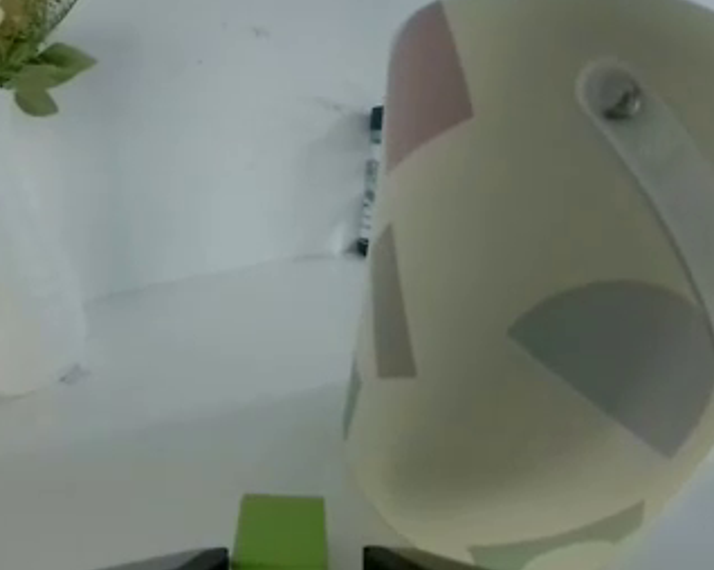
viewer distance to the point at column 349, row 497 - 5.4 inches
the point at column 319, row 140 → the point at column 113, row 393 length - 17.8 inches
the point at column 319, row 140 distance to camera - 20.2 inches
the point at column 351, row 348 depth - 11.1 inches
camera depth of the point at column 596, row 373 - 3.0 inches
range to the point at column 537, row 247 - 3.1 inches
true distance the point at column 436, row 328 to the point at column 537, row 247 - 1.5 inches
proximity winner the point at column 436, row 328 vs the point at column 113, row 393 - the point at column 436, row 328
